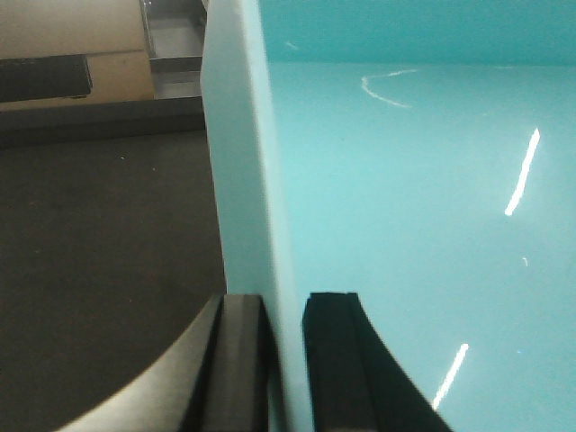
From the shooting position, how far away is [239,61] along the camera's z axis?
12.8 centimetres

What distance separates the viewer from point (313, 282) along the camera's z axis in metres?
0.210

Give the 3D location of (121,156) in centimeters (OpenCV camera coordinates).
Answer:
(-29.1, -7.5, 83.2)

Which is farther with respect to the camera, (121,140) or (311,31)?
(121,140)

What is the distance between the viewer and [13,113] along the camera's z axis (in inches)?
31.39

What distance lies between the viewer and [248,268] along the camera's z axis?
136mm

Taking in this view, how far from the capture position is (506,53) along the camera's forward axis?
24.8cm

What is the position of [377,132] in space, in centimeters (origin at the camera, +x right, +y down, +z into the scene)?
(5.2, -3.3, 23.3)

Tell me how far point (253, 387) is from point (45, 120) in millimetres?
861

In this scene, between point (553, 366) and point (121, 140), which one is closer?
point (553, 366)

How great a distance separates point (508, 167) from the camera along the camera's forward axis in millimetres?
239

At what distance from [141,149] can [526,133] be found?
0.723 m

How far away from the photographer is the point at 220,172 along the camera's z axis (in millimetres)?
185

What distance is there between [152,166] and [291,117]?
62.2cm

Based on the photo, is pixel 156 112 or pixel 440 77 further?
pixel 156 112

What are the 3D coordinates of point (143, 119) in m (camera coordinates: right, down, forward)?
(-0.258, -0.149, 0.862)

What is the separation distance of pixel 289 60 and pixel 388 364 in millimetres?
196

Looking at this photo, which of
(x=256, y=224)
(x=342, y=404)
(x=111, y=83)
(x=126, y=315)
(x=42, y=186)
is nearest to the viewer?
(x=342, y=404)

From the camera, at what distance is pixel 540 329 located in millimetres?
218

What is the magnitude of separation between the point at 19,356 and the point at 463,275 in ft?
1.678

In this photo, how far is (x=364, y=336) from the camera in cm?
8.9

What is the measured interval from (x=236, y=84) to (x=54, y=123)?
79.7 cm

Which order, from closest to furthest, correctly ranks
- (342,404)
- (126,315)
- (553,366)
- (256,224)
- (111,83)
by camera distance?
(342,404)
(256,224)
(553,366)
(126,315)
(111,83)
